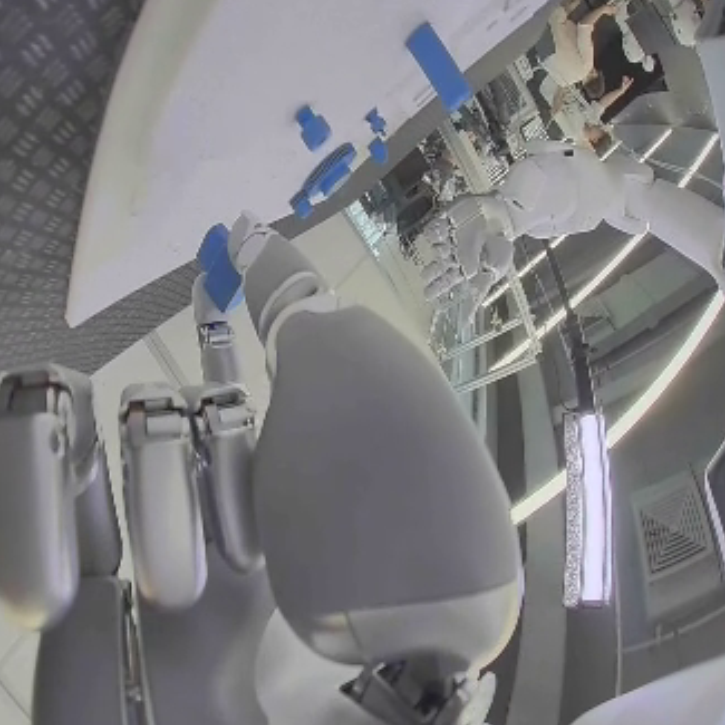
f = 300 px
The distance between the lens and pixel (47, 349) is 0.11 metres.
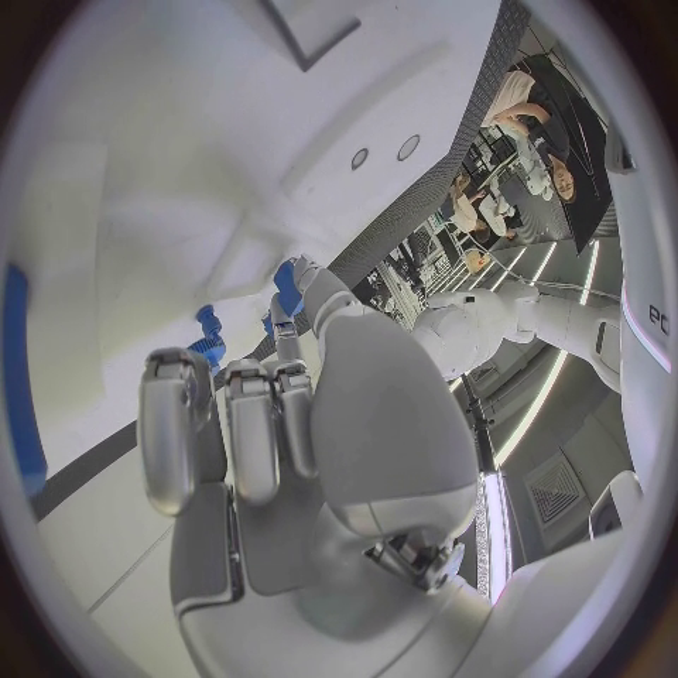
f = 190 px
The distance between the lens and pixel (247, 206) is 0.08 metres.
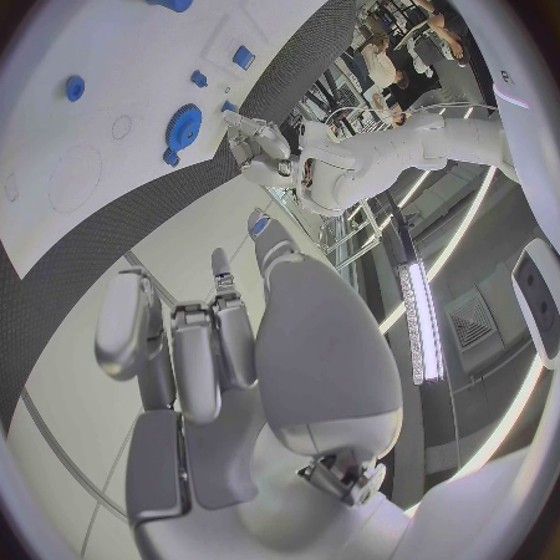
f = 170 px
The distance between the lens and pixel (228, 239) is 1.25 metres.
